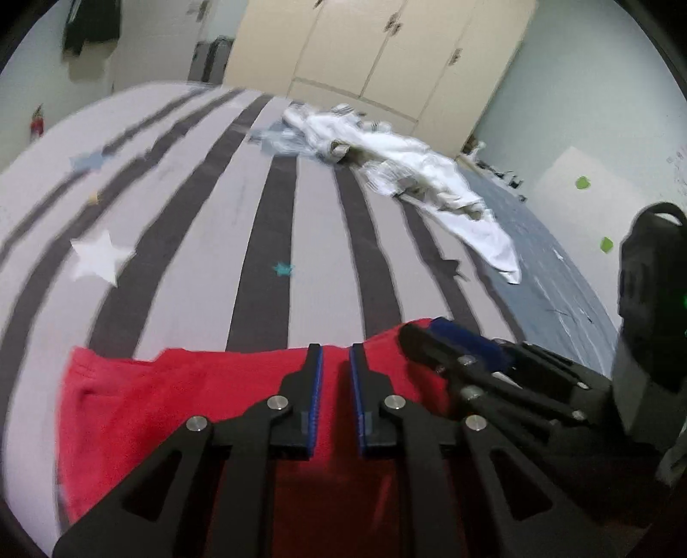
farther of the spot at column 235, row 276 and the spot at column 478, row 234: the spot at column 478, row 234
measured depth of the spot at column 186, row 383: 11.0 centimeters
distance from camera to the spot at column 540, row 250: 61.9 centimeters
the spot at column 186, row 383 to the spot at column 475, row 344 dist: 15.2 centimeters
